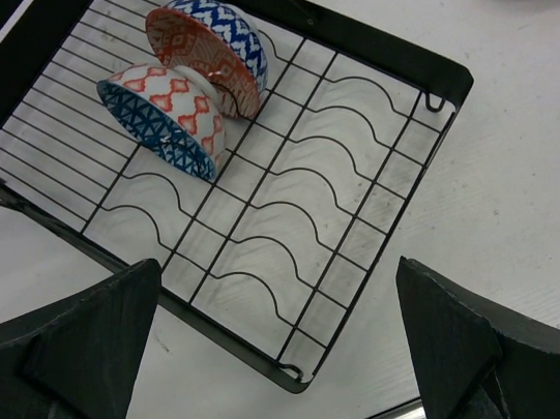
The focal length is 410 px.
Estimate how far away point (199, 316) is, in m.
0.352
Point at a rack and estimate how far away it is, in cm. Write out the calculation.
Position in the image: (267, 250)
Edge pixels: (13, 27), (389, 236)
Size in pixels = sqrt((389 - 13)**2 + (236 - 27)**2) = 430 px
Actual size ~ 41.4 cm
Distance = focal length * actual size / size in pixels = 410 * 41.4 / 430 = 39.5 cm
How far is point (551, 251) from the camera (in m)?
0.344
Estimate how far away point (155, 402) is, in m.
0.354
